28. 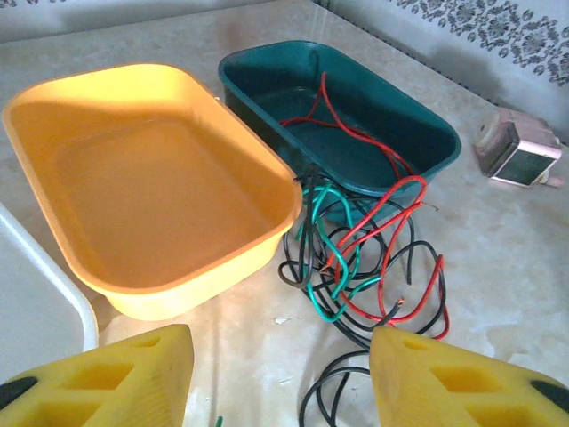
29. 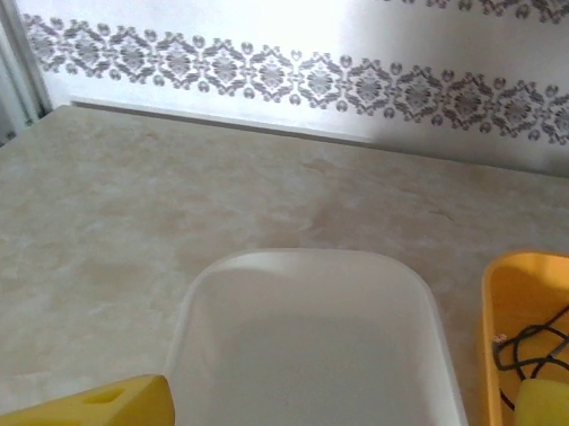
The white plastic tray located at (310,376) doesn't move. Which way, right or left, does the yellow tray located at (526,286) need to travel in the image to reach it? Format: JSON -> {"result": "left"}
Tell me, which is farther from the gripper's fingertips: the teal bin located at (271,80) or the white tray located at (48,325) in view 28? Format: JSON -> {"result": "teal bin"}
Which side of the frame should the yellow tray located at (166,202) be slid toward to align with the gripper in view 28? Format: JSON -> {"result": "right"}
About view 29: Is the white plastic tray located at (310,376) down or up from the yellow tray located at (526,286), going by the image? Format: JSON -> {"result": "down"}
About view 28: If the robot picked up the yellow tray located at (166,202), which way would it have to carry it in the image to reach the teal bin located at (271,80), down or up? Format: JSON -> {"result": "up"}
